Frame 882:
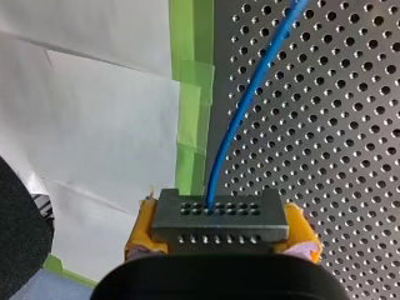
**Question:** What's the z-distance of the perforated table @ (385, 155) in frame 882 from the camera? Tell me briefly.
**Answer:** It's about 375 millimetres away.

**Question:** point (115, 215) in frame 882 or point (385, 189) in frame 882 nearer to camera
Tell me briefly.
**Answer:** Closer: point (385, 189) in frame 882

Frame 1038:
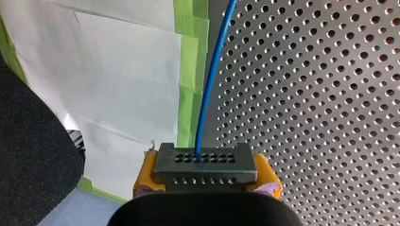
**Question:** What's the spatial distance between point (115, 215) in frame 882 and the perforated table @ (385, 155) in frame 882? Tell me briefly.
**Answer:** Roughly 413 millimetres.

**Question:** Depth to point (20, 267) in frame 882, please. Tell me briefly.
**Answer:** Depth: 675 millimetres.

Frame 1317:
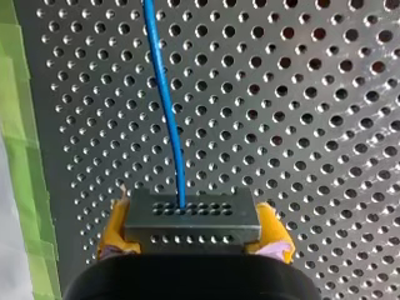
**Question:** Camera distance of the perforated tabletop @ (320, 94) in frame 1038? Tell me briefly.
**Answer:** The perforated tabletop @ (320, 94) in frame 1038 sits about 375 millimetres away.

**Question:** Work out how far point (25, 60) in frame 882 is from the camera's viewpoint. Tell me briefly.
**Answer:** Roughly 529 millimetres from the viewpoint.

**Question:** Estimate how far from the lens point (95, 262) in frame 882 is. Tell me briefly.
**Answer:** It's roughly 691 millimetres from the lens.

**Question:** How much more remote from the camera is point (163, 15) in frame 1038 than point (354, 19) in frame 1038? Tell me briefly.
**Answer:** 87 millimetres.

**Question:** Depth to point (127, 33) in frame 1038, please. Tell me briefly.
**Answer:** About 449 millimetres.

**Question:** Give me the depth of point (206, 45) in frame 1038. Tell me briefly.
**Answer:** 403 millimetres or so.

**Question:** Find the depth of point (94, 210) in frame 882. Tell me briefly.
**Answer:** 636 millimetres or so.

